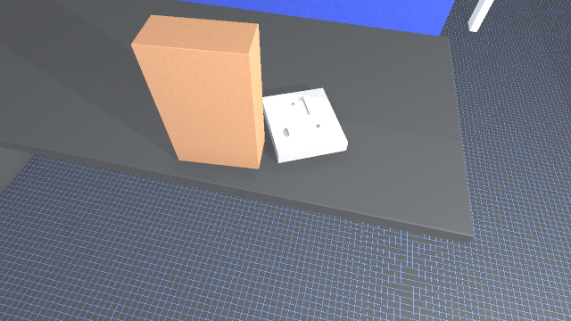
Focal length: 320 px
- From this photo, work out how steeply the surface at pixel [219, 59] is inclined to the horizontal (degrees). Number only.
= 90
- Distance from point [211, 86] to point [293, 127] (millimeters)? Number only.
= 209
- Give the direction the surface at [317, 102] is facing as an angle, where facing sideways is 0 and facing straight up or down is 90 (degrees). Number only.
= 90
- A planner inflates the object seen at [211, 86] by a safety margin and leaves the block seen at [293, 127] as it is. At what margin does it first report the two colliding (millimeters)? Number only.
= 13
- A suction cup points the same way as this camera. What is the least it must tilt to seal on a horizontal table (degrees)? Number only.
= 36
